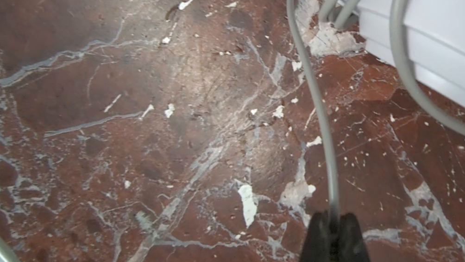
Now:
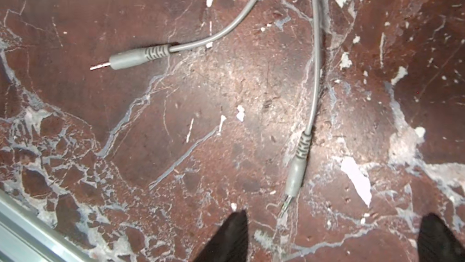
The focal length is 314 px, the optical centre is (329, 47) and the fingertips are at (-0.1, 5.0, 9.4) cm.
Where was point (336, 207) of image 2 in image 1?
[220, 218]
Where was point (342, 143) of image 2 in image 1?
[248, 172]
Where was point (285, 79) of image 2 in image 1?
[223, 102]
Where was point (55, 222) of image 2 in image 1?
out of view
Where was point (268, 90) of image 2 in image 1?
[203, 104]
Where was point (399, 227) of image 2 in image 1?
[264, 251]
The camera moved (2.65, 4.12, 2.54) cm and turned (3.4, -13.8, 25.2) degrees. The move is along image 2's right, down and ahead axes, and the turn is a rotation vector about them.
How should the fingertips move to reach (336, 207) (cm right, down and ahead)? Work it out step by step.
Same point in image 1: (220, 218)
Lens distortion: small
Without the rotation = (220, 218) rotated by (-3.4, 13.8, -25.2) degrees = (381, 253)
Disparity in y = 253 - 207 = 46 px
Pixels from centre = 253 - 47 = 206 px
Depth = (focal length * move down - pixels from centre * move ahead) / disparity = (314 * 4.12 - 206 * 2.54) / 46 = (1293.68 - 523.24) / 46 = 770.44 / 46 = 16.7 cm
Right of the camera: about 0.4 cm
Down from the camera: about 7.9 cm
Offset = (right, down, depth) - fingertips = (0.4, 7.9, 16.7) - (-0.1, 5.0, 9.4) = (0.5, 2.9, 7.3) cm
Between the fingers? no
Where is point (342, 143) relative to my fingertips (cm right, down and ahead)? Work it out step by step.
Same point in image 1: (248, 172)
Lens distortion: small
Without the rotation = (248, 172) rotated by (-3.4, 13.8, -25.2) degrees = (387, 199)
Disparity in y = 199 - 143 = 56 px
Pixels from centre = 199 - 47 = 152 px
Depth = (focal length * move down - pixels from centre * move ahead) / disparity = (314 * 4.12 - 152 * 2.54) / 56 = (1293.68 - 386.08) / 56 = 907.6 / 56 = 16.2 cm
Right of the camera: about 0.7 cm
Down from the camera: about 4.6 cm
Offset = (right, down, depth) - fingertips = (0.7, 4.6, 16.2) - (-0.1, 5.0, 9.4) = (0.8, -0.4, 6.8) cm
Between the fingers? no
